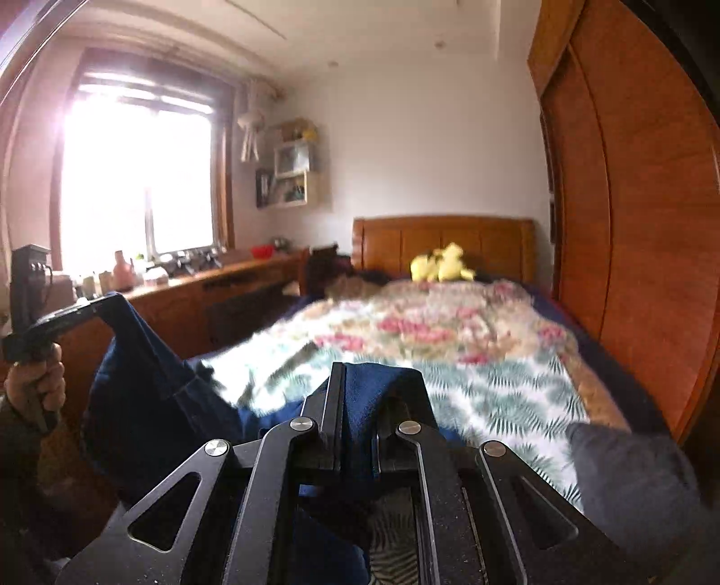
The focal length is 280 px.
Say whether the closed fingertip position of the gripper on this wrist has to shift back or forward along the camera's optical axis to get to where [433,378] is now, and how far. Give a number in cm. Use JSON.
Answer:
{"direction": "forward", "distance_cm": 66.0}

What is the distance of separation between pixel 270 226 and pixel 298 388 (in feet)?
6.992

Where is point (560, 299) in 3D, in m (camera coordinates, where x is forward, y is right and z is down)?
(1.374, 1.299, 0.005)

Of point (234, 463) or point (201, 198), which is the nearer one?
point (234, 463)

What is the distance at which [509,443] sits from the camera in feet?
1.520

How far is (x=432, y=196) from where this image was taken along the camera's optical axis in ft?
6.674

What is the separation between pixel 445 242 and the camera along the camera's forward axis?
1.990 meters

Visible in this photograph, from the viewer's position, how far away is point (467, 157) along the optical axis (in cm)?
184.2

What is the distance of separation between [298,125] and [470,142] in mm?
1530

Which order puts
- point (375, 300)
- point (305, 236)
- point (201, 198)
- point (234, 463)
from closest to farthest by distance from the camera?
point (234, 463) → point (375, 300) → point (201, 198) → point (305, 236)

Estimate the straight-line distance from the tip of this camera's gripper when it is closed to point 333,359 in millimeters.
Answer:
841

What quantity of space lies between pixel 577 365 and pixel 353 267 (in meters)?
1.730

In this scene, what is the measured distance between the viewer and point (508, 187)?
1.775 m

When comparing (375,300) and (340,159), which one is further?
(340,159)

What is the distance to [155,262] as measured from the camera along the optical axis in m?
1.459

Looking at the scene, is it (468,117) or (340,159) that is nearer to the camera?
(468,117)

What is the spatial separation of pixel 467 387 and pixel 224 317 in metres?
1.466

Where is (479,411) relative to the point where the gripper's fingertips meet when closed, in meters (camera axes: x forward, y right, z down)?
(0.468, 0.316, 0.247)

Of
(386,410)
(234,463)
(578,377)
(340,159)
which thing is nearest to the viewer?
(234,463)

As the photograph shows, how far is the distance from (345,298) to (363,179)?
3.616 feet

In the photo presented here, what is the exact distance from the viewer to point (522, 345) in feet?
2.775

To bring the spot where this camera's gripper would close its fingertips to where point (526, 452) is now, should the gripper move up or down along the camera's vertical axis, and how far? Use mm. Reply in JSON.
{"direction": "down", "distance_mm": 279}

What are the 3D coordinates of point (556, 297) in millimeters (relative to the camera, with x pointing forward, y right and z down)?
(1429, 1311, -7)

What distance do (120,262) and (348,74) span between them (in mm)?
2435

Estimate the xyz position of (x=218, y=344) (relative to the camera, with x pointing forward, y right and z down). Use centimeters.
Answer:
(156.5, -83.8, 28.8)

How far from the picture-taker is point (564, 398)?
1.660 ft

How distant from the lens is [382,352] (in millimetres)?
1002
